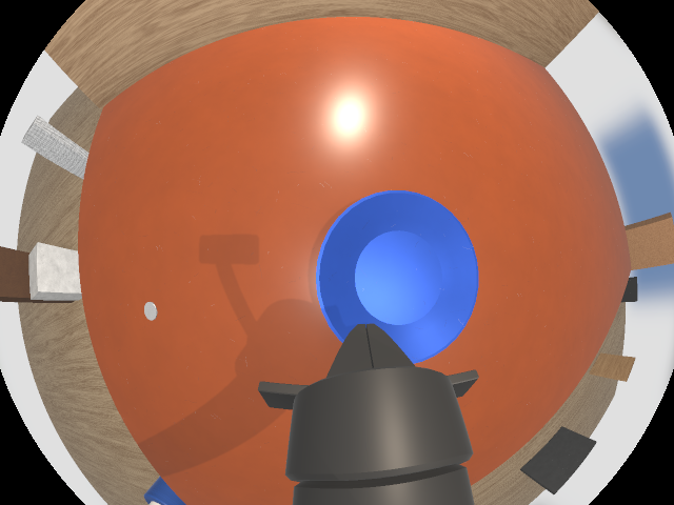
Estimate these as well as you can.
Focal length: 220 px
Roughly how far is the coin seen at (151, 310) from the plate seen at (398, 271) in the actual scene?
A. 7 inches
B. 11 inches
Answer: B.
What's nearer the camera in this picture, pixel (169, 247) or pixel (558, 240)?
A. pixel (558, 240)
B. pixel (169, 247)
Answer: B.
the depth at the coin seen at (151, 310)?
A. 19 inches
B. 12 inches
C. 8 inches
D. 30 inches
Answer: C.
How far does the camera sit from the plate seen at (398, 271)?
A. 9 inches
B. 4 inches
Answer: A.
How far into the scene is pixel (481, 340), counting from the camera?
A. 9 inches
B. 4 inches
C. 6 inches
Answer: A.
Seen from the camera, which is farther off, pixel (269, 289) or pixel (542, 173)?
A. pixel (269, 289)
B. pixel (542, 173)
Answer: B.
